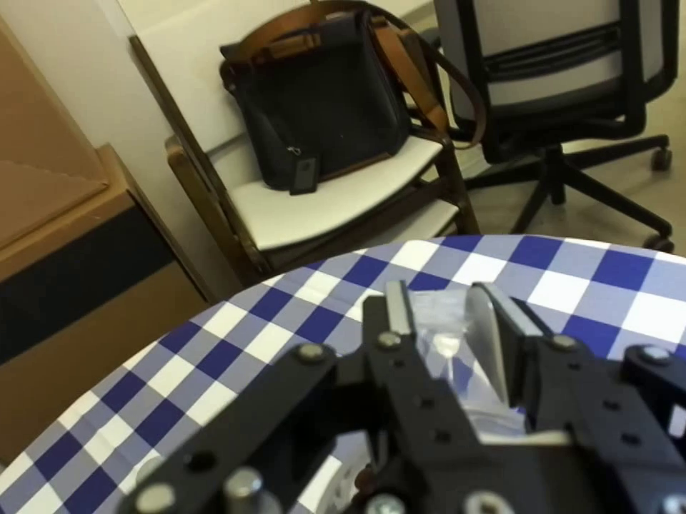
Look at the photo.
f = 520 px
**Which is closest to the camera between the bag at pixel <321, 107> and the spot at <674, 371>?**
The spot at <674, 371>.

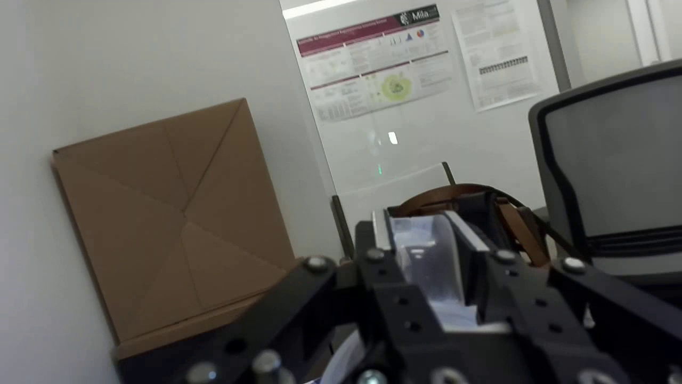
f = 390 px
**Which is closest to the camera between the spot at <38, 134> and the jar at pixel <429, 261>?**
The jar at pixel <429, 261>.

